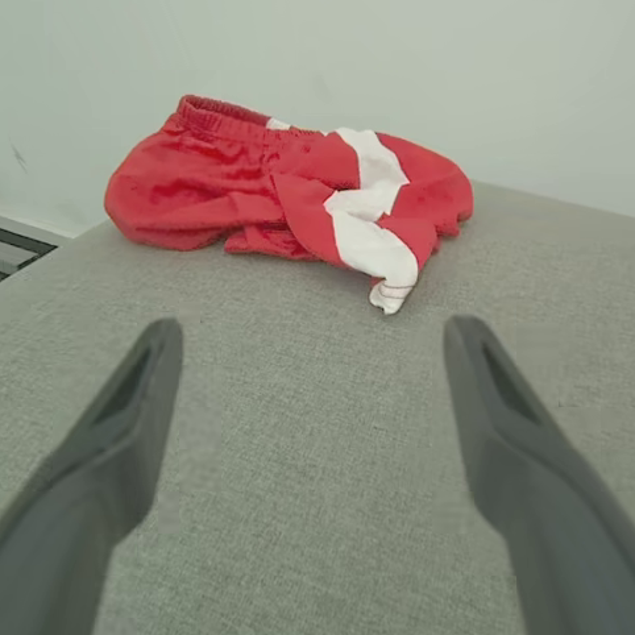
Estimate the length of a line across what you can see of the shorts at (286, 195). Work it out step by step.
Actual size ≈ 20.9 cm
Edge pixels: (131, 152), (442, 238)
Apparent size = sqrt((442 - 131)^2 + (238 - 152)^2) = 323 px
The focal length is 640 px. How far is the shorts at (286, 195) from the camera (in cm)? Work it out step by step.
Distance = focal length * actual size / apparent size = 640 * 20.9 / 323 = 41.4 cm
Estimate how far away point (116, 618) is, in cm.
20.8
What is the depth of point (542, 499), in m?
0.075
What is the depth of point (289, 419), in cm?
27.6
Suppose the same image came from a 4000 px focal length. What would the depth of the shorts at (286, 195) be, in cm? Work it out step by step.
Distance = focal length * actual size / apparent size = 4000 * 20.9 / 323 = 258.8 cm
